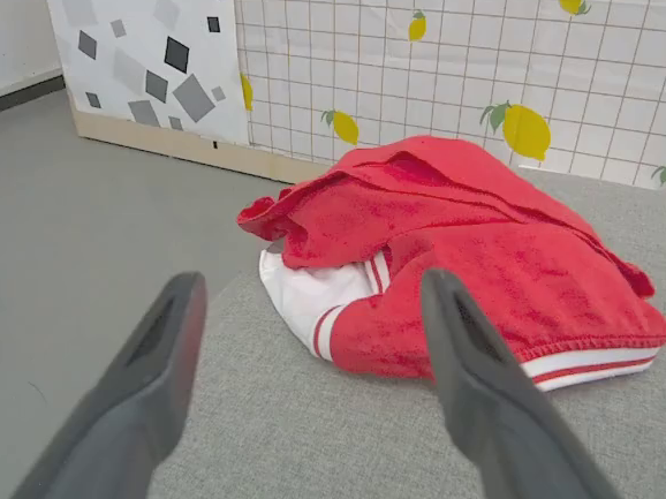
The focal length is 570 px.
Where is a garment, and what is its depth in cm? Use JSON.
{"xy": [417, 208], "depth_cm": 33.6}
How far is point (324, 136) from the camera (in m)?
1.189
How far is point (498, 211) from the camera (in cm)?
31.7
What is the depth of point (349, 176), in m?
0.365
